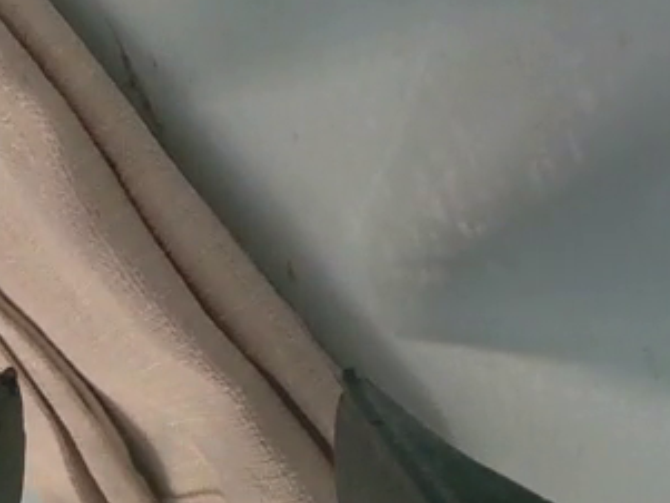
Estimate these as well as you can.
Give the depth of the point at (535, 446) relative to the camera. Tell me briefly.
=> That's 155 mm.
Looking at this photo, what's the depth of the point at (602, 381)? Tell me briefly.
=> Depth: 139 mm.
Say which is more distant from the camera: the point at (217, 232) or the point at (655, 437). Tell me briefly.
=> That would be the point at (217, 232).
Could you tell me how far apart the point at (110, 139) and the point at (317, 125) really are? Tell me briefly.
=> Around 44 mm, point to point.
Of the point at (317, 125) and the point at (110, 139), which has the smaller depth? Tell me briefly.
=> Should be the point at (317, 125).
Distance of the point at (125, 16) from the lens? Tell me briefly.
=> That's 154 mm.
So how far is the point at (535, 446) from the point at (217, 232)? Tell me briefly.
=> It comes to 64 mm.
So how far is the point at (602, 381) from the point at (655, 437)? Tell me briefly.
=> Straight line: 11 mm.
